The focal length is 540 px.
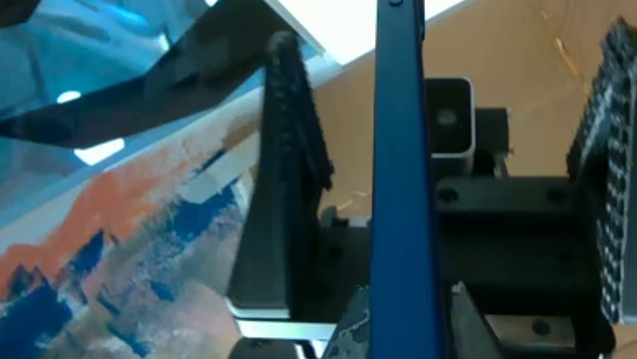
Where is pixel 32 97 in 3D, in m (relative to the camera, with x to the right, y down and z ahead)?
(-0.407, -0.120, 0.823)

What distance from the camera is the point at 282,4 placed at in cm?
72.3

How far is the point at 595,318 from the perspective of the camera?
161 millimetres

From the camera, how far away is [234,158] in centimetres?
97.7

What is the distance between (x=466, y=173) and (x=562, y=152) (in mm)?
677

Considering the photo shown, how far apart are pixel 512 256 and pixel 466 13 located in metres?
0.791

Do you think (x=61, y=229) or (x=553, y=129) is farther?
(x=61, y=229)

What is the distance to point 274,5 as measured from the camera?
72.3 centimetres

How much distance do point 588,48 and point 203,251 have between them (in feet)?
2.324

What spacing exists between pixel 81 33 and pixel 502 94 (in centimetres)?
62.2

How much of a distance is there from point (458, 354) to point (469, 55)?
86.8 centimetres

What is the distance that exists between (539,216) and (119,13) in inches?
25.59

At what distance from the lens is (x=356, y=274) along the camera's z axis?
185 mm

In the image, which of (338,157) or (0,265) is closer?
(338,157)

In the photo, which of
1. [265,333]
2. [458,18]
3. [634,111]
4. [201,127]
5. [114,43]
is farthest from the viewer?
[201,127]

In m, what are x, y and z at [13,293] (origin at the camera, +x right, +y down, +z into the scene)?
(-0.547, 0.204, 1.080)

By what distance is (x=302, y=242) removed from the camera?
172 millimetres

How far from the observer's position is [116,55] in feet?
2.567

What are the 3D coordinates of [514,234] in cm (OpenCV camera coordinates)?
(6.8, 1.9, 18.1)

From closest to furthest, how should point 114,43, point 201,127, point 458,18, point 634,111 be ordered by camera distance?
1. point 634,111
2. point 114,43
3. point 458,18
4. point 201,127

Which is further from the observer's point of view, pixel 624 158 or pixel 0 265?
pixel 0 265

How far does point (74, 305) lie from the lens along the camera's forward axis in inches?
40.90

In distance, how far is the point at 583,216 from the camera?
172 millimetres
